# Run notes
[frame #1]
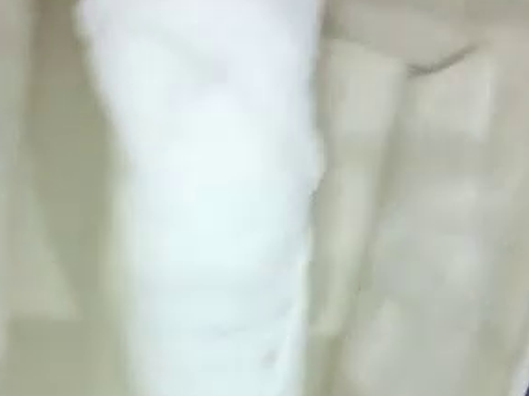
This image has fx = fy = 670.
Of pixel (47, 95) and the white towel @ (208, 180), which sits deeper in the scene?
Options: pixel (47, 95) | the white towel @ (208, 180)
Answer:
pixel (47, 95)
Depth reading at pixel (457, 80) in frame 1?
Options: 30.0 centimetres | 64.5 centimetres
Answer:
30.0 centimetres
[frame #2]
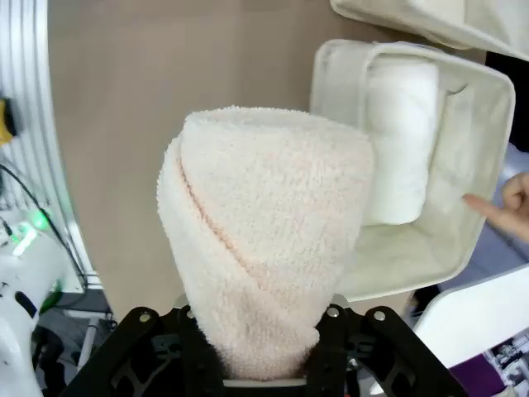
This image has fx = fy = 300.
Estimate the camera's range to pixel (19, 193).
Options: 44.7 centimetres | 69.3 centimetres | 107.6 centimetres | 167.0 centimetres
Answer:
44.7 centimetres
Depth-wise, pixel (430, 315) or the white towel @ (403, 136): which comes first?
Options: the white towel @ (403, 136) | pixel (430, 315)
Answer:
the white towel @ (403, 136)
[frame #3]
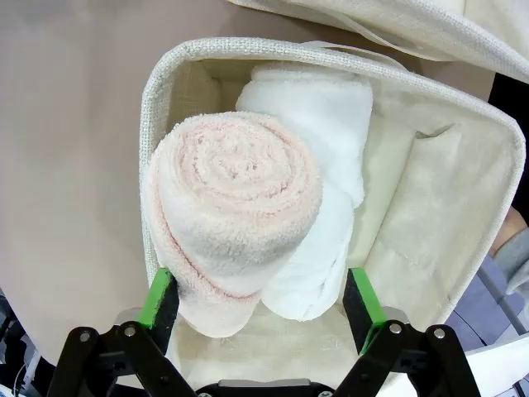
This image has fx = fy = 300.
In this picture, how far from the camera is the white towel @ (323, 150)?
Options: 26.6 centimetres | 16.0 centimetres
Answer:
16.0 centimetres
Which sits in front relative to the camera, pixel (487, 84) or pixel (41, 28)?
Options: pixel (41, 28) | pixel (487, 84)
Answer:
pixel (41, 28)
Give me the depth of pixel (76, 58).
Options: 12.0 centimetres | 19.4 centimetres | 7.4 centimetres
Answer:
19.4 centimetres
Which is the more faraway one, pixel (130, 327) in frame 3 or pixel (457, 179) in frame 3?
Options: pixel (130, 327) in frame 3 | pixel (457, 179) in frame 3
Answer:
pixel (457, 179) in frame 3
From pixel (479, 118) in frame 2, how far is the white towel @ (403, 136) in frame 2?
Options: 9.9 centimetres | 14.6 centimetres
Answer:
14.6 centimetres
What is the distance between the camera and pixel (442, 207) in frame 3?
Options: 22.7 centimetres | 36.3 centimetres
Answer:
22.7 centimetres
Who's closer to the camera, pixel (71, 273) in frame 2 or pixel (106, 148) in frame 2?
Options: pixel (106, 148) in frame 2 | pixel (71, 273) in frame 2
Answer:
pixel (106, 148) in frame 2
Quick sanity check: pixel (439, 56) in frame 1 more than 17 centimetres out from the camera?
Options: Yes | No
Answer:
Yes
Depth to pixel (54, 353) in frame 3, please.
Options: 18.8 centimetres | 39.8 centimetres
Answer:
39.8 centimetres
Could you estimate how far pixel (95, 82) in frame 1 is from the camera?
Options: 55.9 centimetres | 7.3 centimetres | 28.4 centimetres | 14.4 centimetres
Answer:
28.4 centimetres
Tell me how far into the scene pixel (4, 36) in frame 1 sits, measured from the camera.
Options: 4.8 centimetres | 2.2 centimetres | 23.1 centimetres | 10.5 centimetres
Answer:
23.1 centimetres
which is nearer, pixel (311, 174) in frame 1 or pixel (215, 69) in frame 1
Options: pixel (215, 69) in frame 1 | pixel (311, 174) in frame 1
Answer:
pixel (215, 69) in frame 1
